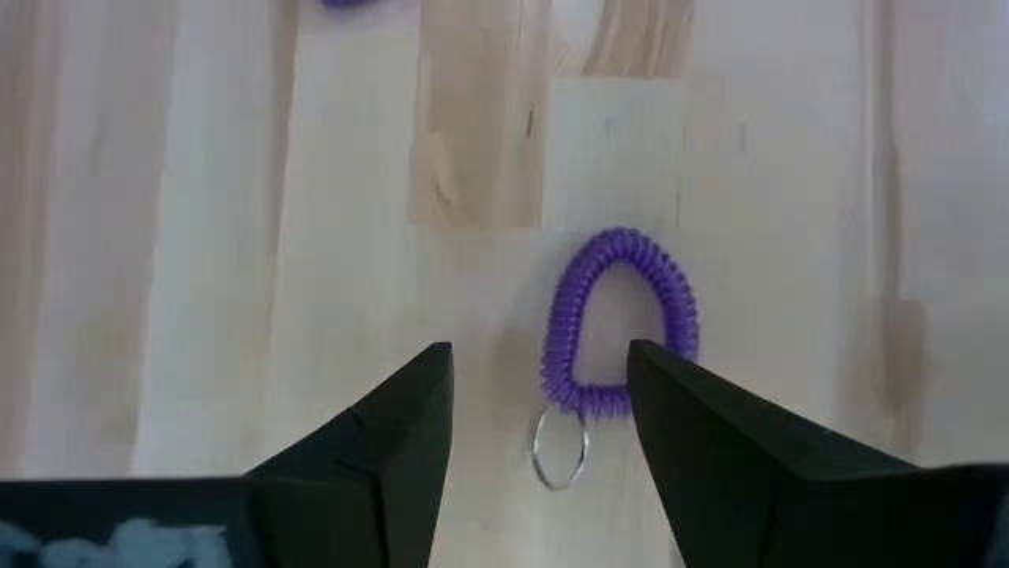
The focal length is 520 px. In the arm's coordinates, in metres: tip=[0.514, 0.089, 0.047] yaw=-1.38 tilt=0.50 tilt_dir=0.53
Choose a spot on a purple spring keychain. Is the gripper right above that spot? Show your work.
Purple spring keychain: at (620, 328)
Where the gripper would land: (565, 360)
Offset right in the picture ~ 0.016 m
Offset up in the picture ~ 0.009 m
Picture right, in the arm's axes = (cos(yaw), sin(yaw)) = (cos(-1.38), sin(-1.38)) = (0.190, -0.982)
Picture up, in the arm's axes = (-sin(yaw), cos(yaw)) = (0.982, 0.190)
Move = offset right * picture right + offset up * picture up = 0.016 * (0.190, -0.982) + 0.009 * (0.982, 0.190) = (0.012, -0.014) m
New position = tip + move = (0.514, 0.089) + (0.012, -0.014) = (0.526, 0.075) m
Length of the move = sqrt(0.012**2 + (-0.014)**2) = 0.018 m
Lined up (within 0.02 m)? 0.018 < 0.02, so yes
